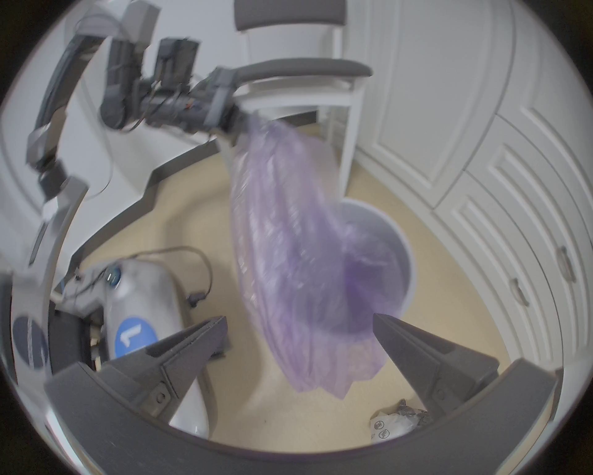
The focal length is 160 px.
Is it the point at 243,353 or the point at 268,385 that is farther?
the point at 243,353

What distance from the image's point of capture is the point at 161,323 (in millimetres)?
175

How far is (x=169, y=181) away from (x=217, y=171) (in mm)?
361

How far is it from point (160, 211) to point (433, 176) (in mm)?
1163

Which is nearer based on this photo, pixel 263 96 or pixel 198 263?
pixel 263 96

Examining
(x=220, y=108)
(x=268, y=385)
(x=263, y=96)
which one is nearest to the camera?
(x=220, y=108)

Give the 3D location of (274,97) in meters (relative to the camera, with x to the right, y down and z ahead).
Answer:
(-0.047, -0.298, 0.272)

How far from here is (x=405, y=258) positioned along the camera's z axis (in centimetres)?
22.0

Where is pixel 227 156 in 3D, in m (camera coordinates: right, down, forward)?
(-0.191, -0.226, 0.397)

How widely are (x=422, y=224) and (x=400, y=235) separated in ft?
1.41

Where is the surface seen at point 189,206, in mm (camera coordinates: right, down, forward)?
(-496, -145, 649)

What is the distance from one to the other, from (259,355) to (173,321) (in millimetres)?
246

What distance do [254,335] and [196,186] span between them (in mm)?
758

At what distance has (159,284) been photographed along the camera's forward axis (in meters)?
0.21

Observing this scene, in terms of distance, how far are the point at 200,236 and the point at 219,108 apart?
1.715 feet

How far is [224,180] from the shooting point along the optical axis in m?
0.72

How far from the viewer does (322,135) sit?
892 mm

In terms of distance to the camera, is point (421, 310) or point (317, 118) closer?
point (421, 310)

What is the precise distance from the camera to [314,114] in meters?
0.96

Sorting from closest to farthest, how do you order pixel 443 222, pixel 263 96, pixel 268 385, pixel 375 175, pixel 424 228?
pixel 263 96 → pixel 268 385 → pixel 443 222 → pixel 424 228 → pixel 375 175

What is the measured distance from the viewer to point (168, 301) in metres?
0.20

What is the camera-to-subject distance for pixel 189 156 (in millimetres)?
812

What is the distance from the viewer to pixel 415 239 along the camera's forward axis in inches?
19.25
